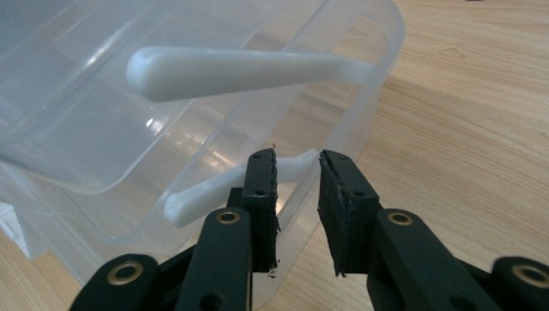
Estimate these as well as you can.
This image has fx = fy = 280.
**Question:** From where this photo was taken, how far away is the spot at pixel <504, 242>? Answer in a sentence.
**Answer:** The spot at pixel <504, 242> has a depth from the camera of 0.173 meters.

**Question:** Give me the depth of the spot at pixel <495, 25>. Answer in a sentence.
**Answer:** The z-distance from the camera to the spot at pixel <495, 25> is 0.257 meters.

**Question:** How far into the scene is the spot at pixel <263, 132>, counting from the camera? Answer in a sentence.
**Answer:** In camera coordinates, the spot at pixel <263, 132> has a depth of 0.244 meters.

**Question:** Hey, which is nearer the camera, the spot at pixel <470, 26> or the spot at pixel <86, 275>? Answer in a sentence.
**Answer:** Checking the spot at pixel <470, 26> against the spot at pixel <86, 275>, the one with less depth is the spot at pixel <86, 275>.

